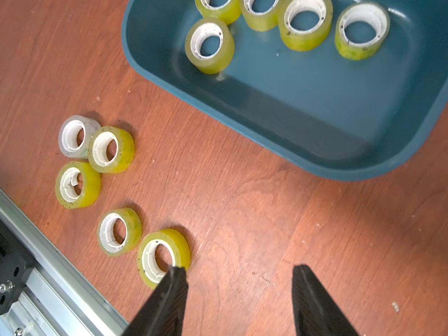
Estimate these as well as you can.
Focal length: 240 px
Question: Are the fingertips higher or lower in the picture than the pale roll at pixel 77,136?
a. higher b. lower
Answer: b

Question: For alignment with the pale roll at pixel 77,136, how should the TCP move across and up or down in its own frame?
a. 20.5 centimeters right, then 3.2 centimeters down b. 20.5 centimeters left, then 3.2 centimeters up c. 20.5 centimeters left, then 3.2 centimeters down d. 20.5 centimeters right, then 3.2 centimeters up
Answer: c

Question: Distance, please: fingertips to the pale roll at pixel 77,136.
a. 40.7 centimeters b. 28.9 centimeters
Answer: b

